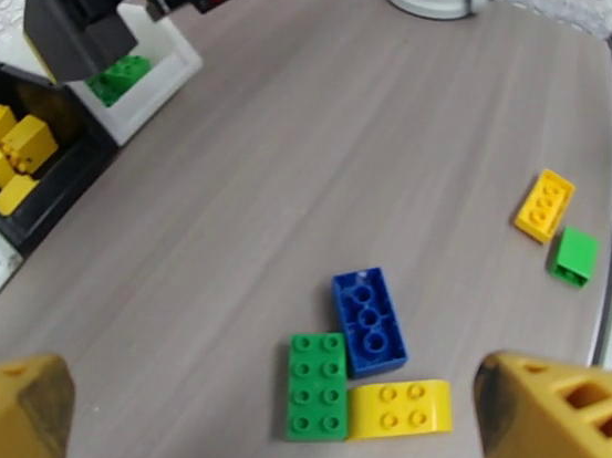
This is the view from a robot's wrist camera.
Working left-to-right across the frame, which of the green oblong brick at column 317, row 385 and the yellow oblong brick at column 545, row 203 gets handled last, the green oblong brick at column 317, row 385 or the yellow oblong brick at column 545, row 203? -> the yellow oblong brick
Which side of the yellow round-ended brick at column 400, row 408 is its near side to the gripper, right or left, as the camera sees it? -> left
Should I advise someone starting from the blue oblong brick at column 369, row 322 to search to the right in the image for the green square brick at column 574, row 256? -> yes
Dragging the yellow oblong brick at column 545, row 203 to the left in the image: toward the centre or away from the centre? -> toward the centre
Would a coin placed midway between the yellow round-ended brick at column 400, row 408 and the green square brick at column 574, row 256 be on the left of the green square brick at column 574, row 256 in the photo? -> yes
